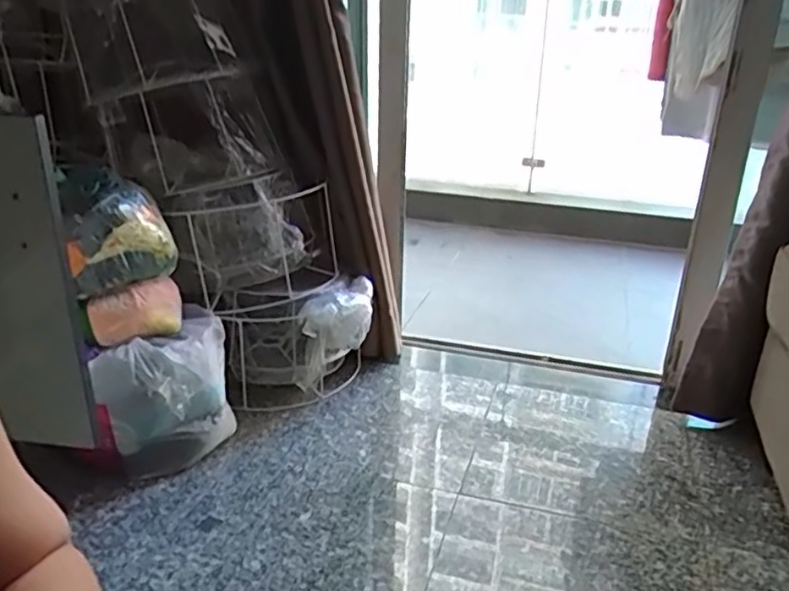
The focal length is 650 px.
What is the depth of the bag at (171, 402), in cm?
109.8
